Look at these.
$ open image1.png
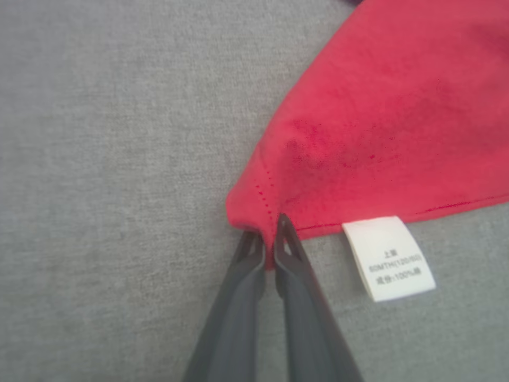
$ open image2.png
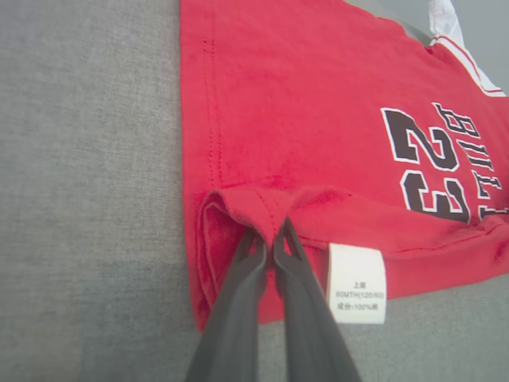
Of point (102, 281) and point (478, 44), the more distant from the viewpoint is point (478, 44).
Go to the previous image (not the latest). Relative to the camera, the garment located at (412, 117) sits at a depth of 4.4 inches.
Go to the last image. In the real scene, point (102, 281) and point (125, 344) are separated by 0.9 inches, point to point.
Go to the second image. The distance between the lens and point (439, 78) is 9.6 inches.
